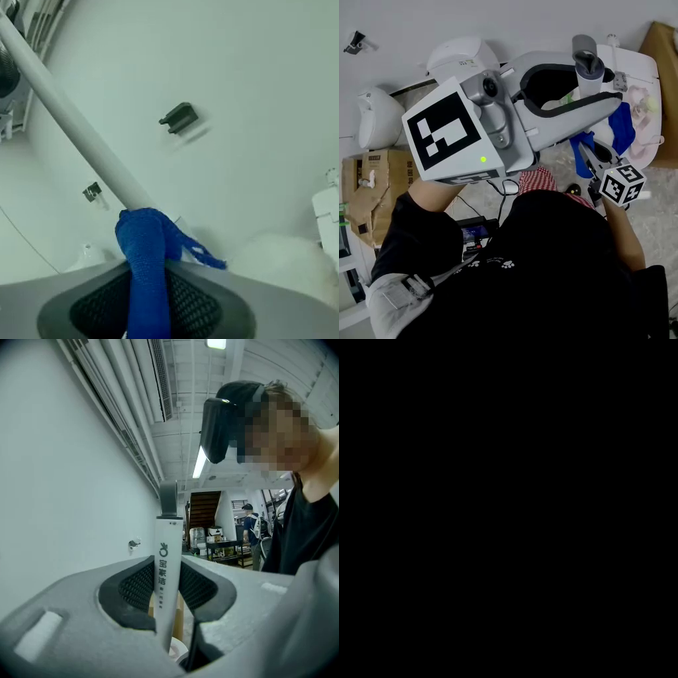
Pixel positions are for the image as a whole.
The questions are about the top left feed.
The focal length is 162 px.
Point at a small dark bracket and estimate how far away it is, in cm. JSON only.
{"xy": [180, 116], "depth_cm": 82.2}
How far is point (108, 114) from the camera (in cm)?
115.6
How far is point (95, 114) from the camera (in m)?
1.233
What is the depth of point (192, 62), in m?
0.725
